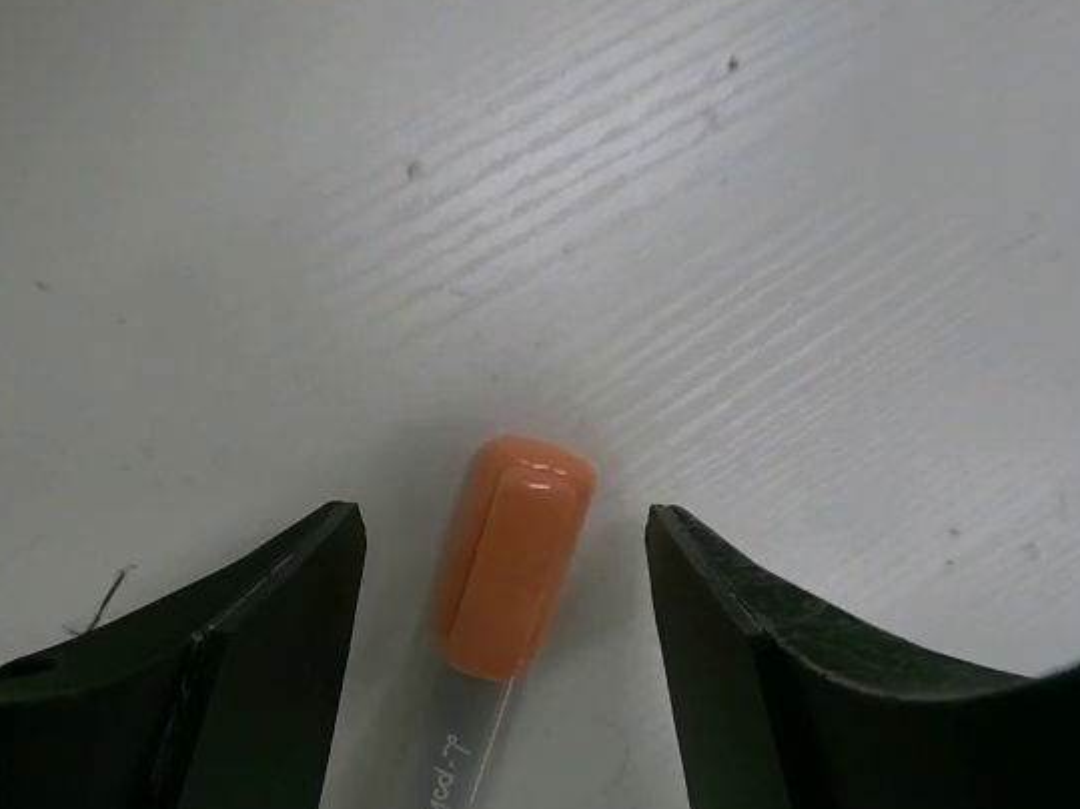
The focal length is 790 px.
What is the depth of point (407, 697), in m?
0.165
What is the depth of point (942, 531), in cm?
17.1
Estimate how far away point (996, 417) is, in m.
0.169
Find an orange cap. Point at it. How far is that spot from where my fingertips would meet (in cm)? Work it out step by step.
Where the fingertips would meet: pixel (501, 519), depth ≈ 14.9 cm
Orange cap: pixel (519, 517), depth ≈ 15.1 cm
Forward = object depth - fingertip depth = 15.1 - 14.9 = 0.2 cm
Right of the fingertips ≈ 0.3 cm
Down from the fingertips ≈ 0.0 cm
Total distance = sqrt(forward^2 + right^2 + down^2) = sqrt(0.2^2 + 0.3^2 + 0.0^2) = 0.4 cm
